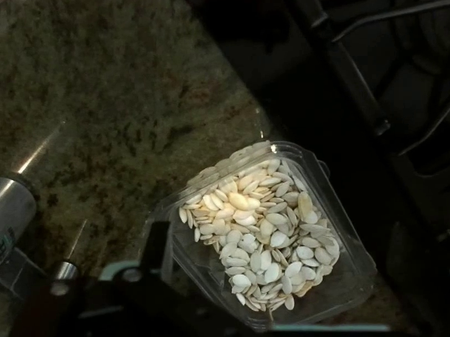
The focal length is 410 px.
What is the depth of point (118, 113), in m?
0.36
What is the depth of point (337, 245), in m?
0.38
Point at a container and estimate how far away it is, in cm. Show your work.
Location: (343, 291)
Edge pixels: (191, 280), (341, 206)
Size in the image = sqrt((341 - 191)^2 + (280 - 206)^2) = 167 px
True size ≈ 14.9 cm
Depth = focal length * true size / size in the image = 410 * 14.9 / 167 = 36.6 cm
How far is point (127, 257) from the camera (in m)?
0.44
